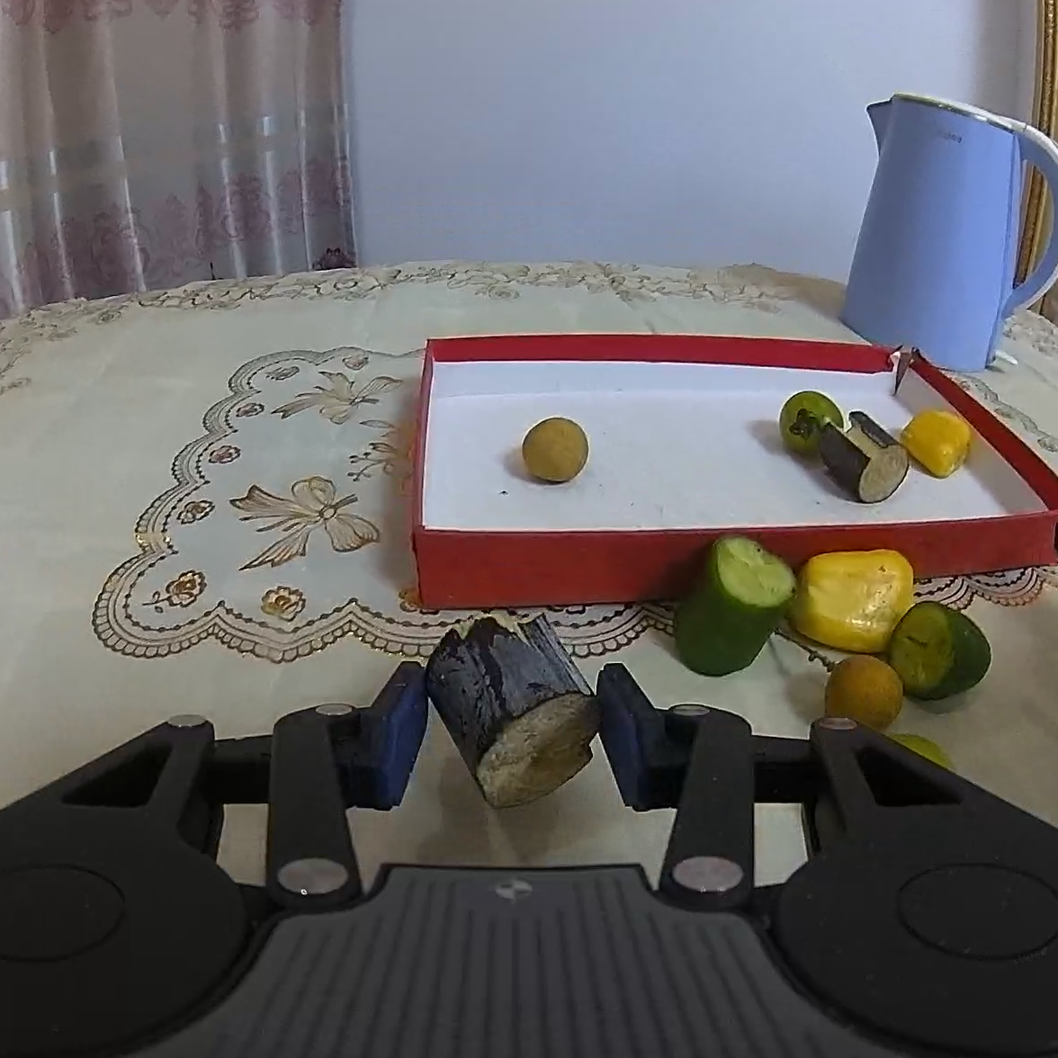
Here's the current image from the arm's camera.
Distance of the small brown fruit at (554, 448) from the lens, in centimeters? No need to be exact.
About 29 cm

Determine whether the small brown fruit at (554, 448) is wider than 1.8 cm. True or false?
True

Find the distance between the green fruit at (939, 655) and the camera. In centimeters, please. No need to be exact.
About 19 cm

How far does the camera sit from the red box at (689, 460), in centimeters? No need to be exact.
About 33 cm

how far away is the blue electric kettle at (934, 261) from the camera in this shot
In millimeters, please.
About 448 mm

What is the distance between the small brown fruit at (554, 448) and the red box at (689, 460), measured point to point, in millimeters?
About 78 mm

